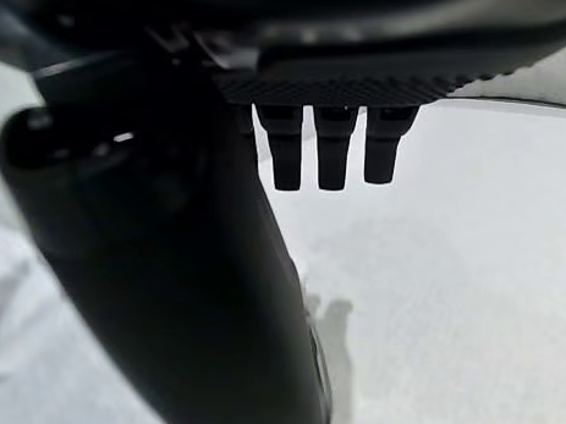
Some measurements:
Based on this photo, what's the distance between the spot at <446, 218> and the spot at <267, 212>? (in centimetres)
approx. 31.5 cm

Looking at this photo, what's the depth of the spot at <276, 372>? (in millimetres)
approx. 82 mm

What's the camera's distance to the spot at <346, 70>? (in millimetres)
approx. 61 mm

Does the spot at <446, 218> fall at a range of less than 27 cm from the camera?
no

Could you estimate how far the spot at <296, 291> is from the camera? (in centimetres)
approx. 8.2 cm

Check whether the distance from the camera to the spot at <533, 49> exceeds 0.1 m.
no

